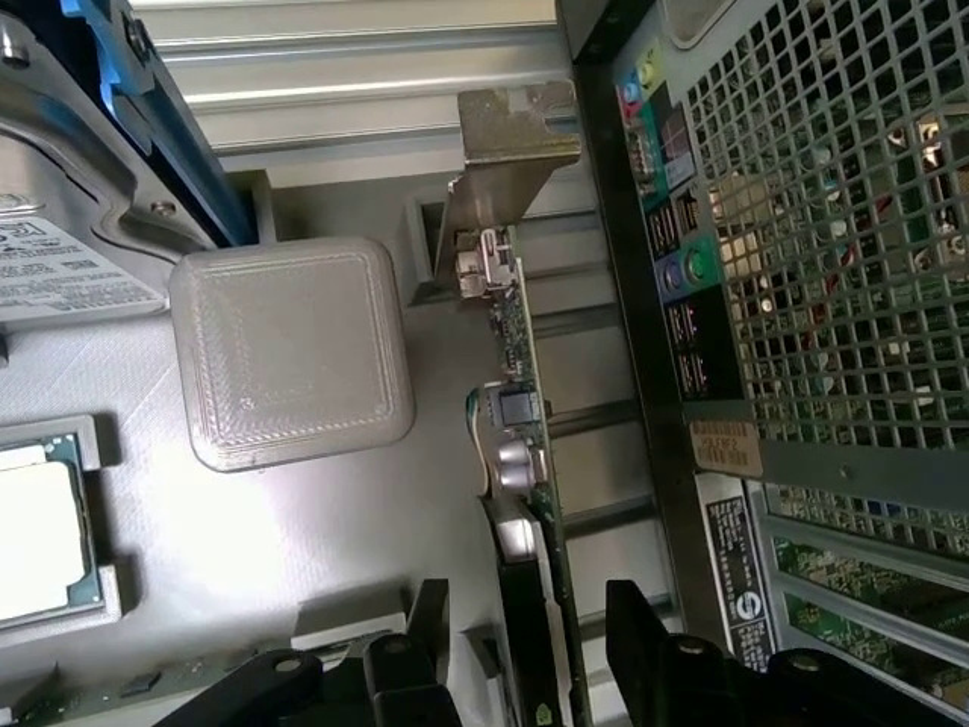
what depth is the gpu at (521, 409) at
=> 14 centimeters
Depth comparison between the grey square block at (295, 349) and the cpu at (38, 521): which is farther?
=> the cpu
I need the width of the grey square block at (295, 349).
=> 3 centimeters
